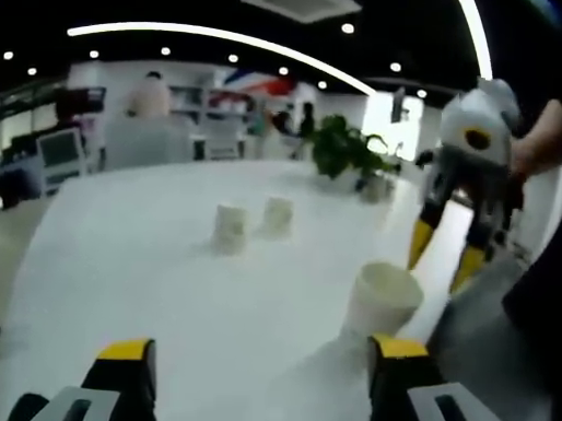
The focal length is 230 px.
### Ignore everything else; how wide is the white cup at [230, 221]?
Just about 5.5 cm.

### From this vantage point, how far off is the green plant at [339, 150]?
Its depth is about 78.5 cm.

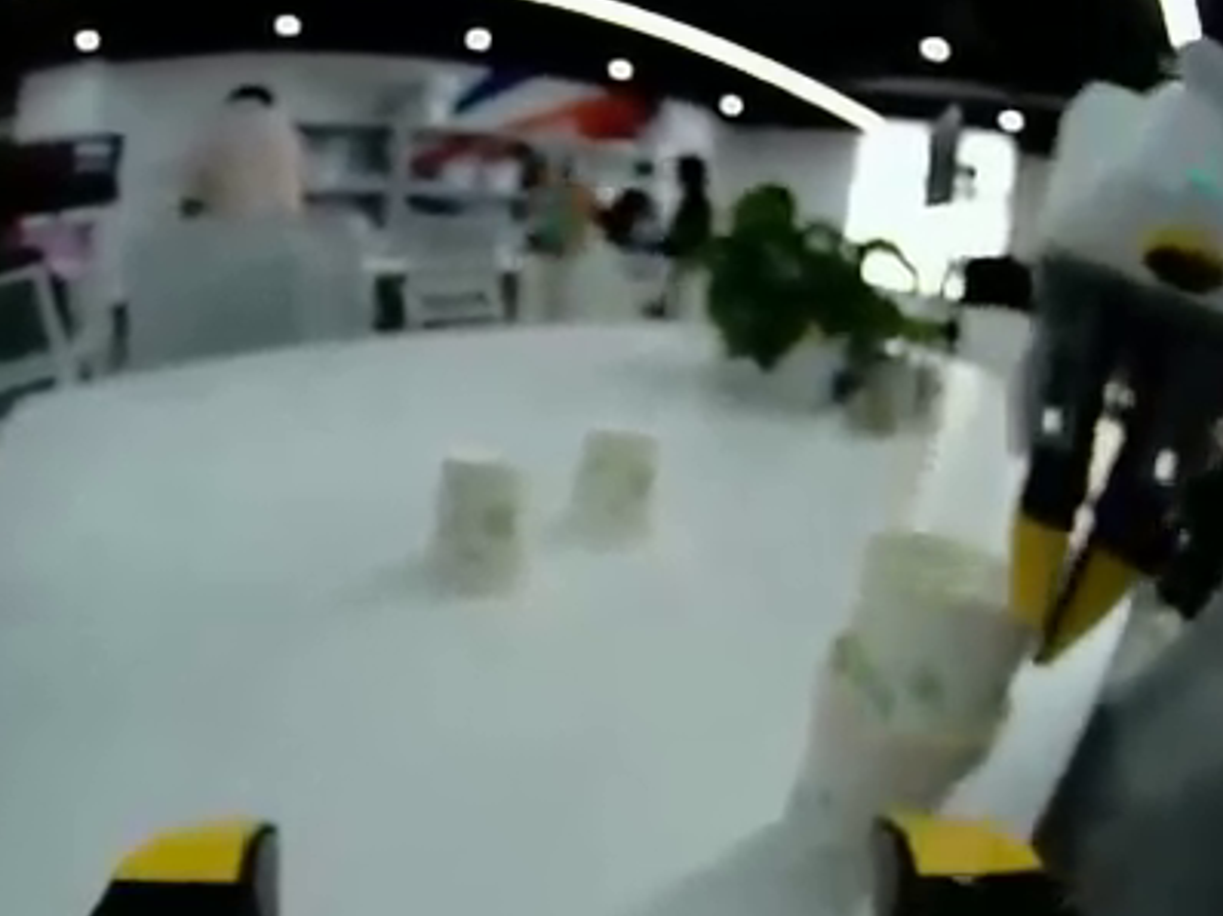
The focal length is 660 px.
### Ignore everything else; how wide is the paper cup at [480, 493]?
Just about 5.2 cm.

### From this vantage point, how far off is the green plant at [788, 278]?
Its depth is about 76.0 cm.

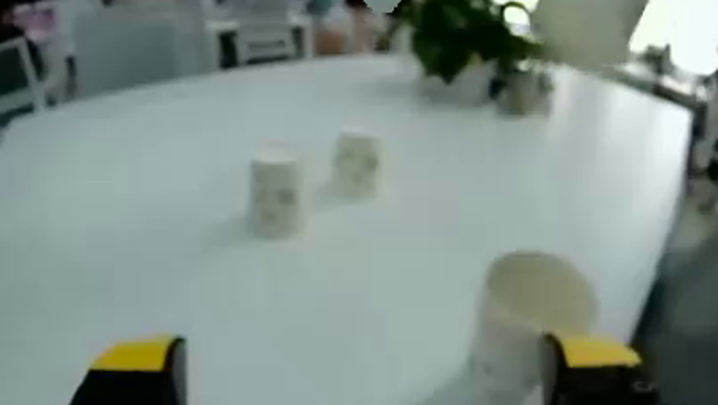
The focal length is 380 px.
### From this vantage point, how far off is the white cup at [276, 176]?
Its depth is about 36.9 cm.

